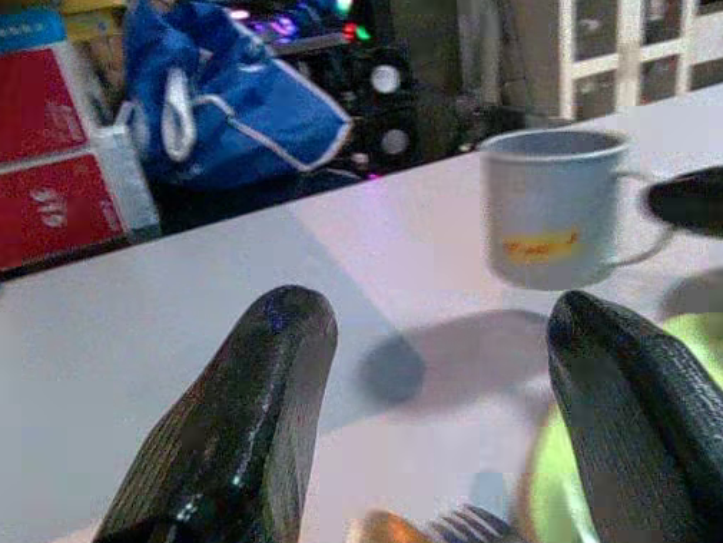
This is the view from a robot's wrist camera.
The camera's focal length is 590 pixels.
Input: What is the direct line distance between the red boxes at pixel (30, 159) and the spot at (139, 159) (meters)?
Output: 0.113 meters
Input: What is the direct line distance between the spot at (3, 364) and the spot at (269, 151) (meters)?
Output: 0.405 meters
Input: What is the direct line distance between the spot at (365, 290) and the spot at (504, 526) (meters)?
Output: 0.245 meters
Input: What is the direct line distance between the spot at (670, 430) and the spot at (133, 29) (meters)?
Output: 0.786 meters
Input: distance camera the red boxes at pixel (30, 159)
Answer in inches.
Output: 24.2 inches
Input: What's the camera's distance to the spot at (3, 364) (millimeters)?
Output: 453 millimeters
